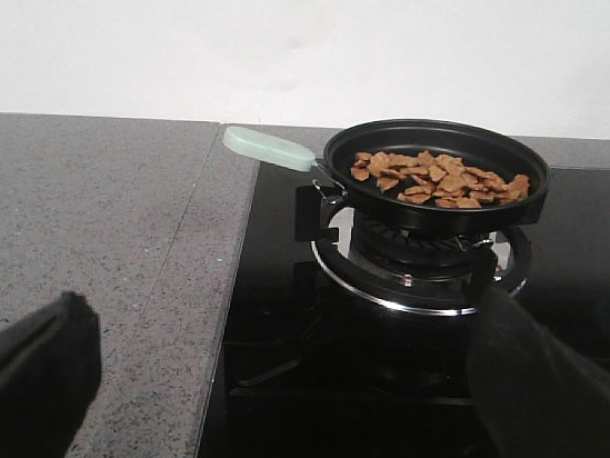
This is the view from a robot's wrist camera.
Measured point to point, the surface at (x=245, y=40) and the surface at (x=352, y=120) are 164 mm apart.
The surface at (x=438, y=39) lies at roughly 632 mm from the camera.
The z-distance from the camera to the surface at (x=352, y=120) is 690 mm.
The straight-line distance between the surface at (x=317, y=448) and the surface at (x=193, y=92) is 494 mm.
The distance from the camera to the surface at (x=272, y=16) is 620 mm.
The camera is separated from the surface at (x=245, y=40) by 637 mm.
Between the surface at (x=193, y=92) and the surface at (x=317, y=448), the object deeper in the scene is the surface at (x=193, y=92).
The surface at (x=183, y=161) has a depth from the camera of 595 mm.
